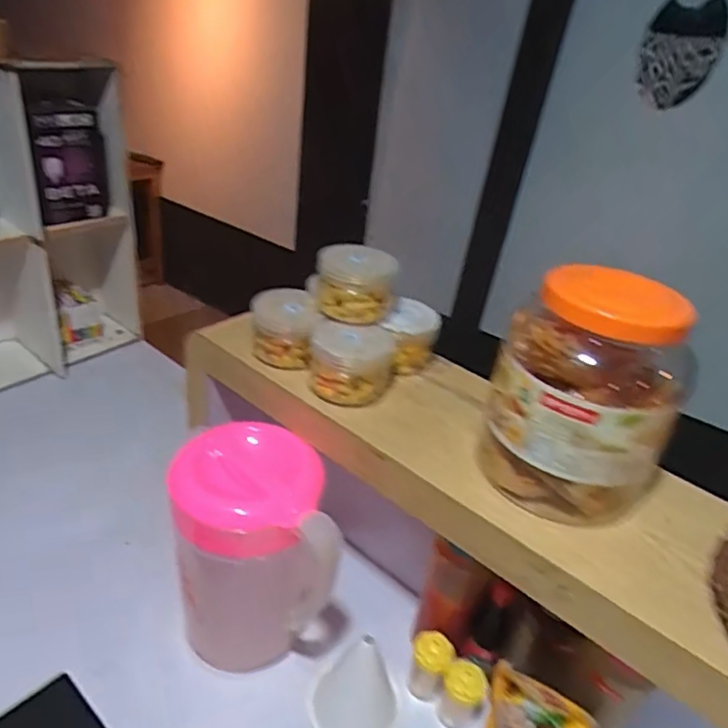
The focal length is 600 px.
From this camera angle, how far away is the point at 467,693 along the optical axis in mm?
625

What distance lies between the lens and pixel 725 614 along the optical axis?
1.515 ft

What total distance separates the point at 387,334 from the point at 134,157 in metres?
2.281

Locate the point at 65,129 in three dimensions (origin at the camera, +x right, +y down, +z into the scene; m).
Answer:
(-0.479, -0.376, 0.956)

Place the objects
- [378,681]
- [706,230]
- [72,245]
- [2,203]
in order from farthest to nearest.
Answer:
[706,230] → [72,245] → [2,203] → [378,681]

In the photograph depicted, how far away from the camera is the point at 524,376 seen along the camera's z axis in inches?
19.52

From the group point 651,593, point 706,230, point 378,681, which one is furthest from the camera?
point 706,230

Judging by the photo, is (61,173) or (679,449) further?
(679,449)

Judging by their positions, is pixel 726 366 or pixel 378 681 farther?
pixel 726 366

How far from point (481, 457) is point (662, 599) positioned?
0.616ft

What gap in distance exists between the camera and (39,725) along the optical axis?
0.606 m

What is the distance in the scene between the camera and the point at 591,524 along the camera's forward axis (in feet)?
1.724

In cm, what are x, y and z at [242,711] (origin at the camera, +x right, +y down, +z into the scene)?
(-13.6, 38.9, 66.7)

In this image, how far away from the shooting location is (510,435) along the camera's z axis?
521 millimetres

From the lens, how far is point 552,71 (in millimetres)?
1808

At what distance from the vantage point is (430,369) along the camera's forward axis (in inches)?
28.36

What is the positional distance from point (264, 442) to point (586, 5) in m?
1.719

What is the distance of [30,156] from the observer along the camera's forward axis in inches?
34.89

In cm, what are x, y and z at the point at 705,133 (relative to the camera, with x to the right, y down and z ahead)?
(94.7, -63.9, 165.5)

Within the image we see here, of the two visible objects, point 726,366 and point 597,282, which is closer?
point 597,282

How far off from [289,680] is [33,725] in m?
0.262

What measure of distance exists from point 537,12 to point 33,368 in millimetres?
1611

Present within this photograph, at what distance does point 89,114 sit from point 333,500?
69.0cm
